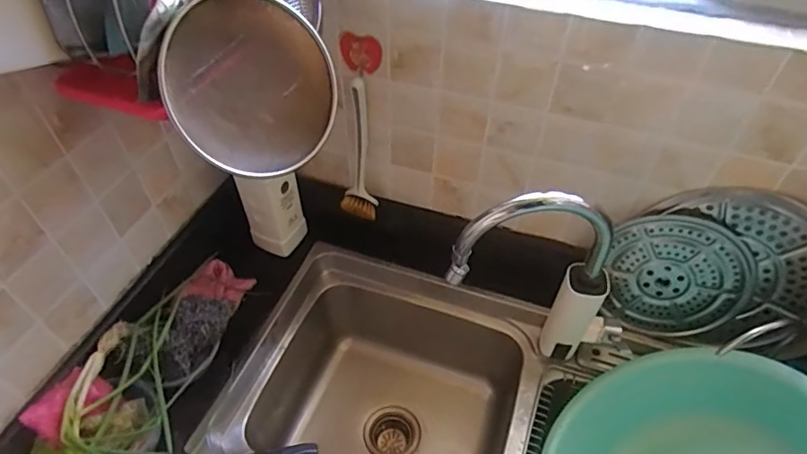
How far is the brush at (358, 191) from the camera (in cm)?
78.1
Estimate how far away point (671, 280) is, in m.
0.751
